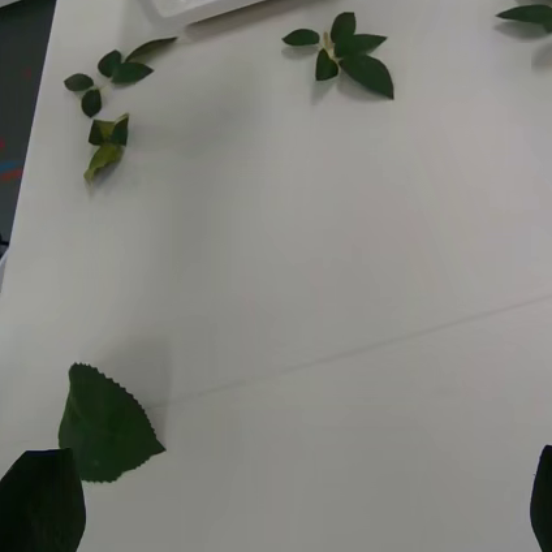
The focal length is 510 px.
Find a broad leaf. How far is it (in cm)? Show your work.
Position in the image: (106, 431)
Edges: (69, 374), (127, 470)
Span in the image = sqrt((127 - 69)^2 + (470 - 374)^2) = 112 px
True span ≈ 8.6 cm
Depth = focal length * true span / span in the image = 510 * 8.6 / 112 = 39.2 cm
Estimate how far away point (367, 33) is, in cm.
58.5
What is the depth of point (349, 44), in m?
0.57
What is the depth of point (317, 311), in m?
0.41
